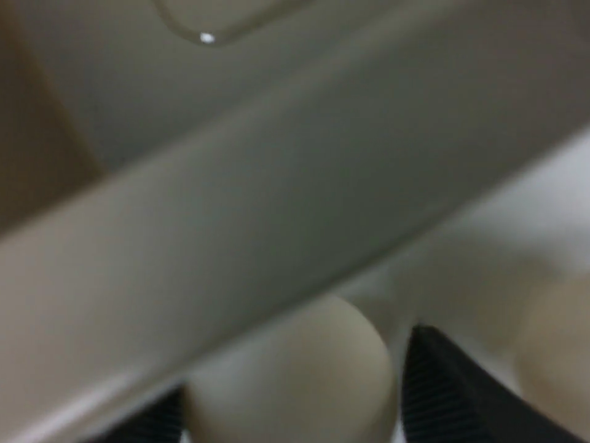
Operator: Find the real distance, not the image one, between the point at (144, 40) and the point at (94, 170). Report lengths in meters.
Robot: Approximately 0.034 meters
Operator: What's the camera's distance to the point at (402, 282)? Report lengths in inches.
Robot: Approximately 5.0 inches
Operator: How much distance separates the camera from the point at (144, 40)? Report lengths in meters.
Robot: Approximately 0.135 meters
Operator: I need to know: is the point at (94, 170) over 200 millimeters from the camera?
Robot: No
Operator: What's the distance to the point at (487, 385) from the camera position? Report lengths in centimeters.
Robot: Approximately 8.9 centimeters
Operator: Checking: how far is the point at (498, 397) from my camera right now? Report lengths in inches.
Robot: Approximately 3.4 inches
